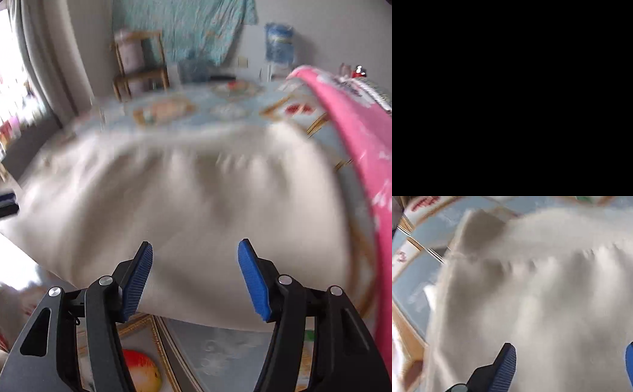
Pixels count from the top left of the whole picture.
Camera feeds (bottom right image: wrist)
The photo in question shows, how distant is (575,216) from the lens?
238mm

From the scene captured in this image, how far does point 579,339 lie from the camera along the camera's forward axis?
157 millimetres

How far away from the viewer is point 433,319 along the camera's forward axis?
0.589 ft

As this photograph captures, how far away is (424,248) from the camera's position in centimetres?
28.5

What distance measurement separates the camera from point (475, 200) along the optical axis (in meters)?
0.36

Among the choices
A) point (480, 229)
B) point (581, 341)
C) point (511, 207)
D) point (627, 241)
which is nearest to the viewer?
point (581, 341)

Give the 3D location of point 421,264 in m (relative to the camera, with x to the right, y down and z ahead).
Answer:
(-0.117, -0.035, 0.266)

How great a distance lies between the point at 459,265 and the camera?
0.21 meters

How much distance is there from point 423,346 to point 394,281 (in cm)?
11.9

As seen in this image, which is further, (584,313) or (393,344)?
(393,344)

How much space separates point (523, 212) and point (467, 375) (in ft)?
0.82

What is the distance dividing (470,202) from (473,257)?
0.18 metres

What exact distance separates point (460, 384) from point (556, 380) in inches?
3.15

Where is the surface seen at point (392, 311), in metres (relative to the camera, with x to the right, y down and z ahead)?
(-0.142, 0.019, 0.233)

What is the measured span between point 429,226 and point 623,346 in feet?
1.01

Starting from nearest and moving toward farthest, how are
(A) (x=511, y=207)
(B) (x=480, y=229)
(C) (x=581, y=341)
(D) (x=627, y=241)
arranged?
(C) (x=581, y=341)
(D) (x=627, y=241)
(B) (x=480, y=229)
(A) (x=511, y=207)

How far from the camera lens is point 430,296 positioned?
21.2cm

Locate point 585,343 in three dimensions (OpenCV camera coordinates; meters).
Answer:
(0.053, 0.037, 0.155)

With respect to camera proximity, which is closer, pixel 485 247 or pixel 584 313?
pixel 584 313

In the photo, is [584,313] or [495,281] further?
[495,281]

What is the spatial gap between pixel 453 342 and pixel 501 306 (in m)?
0.05

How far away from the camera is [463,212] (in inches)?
13.12

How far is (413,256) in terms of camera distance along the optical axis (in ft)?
0.92
